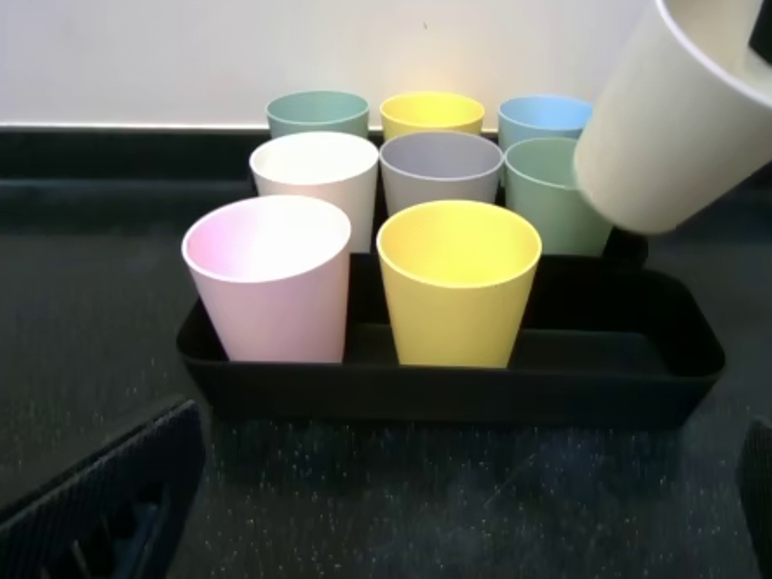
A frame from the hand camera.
How far must I translate sideways so my jaws align with the pink cup near (265, 248)? 10.2cm left
In end-effector terms, how much left/right and up/down until the tool tip points at the white cup near (703, 110)? 7.6cm right, 3.9cm up
Should the hand be moved left or right to match up with the tray near (617, 360)? right
The yellow cup near (459, 246) within 30cm of the fingers' ends? (Y/N) Y
tcp to the tray near (617, 360) along the approach axis, how far 19.8cm
how far do the fingers have to go forward to get to the white cup near (703, 110) 11.8cm
